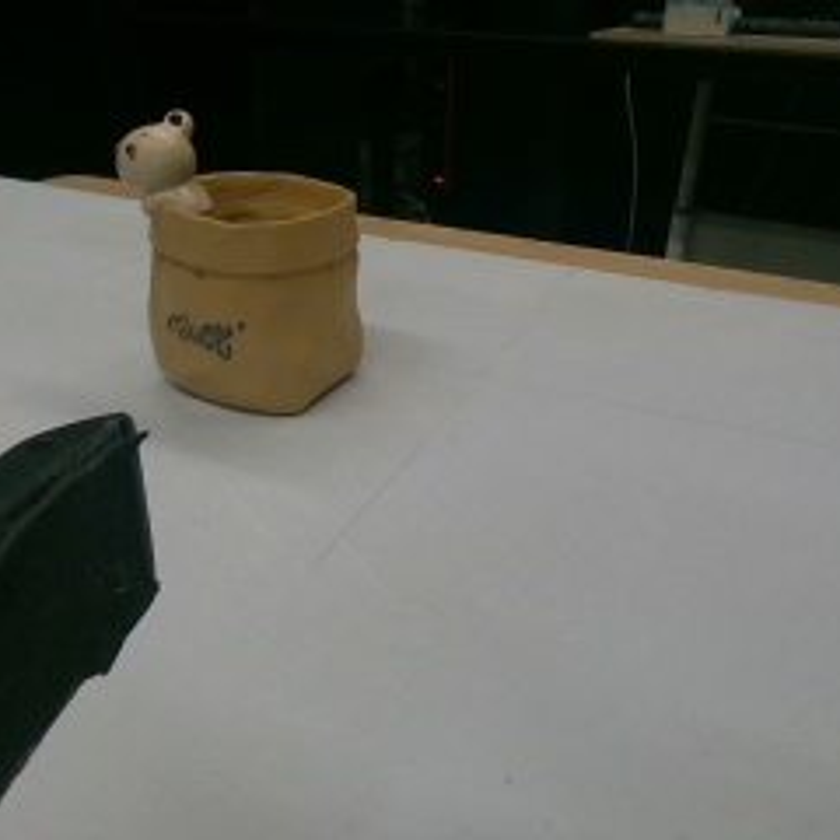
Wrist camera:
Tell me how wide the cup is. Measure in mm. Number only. 77
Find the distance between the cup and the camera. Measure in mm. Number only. 270
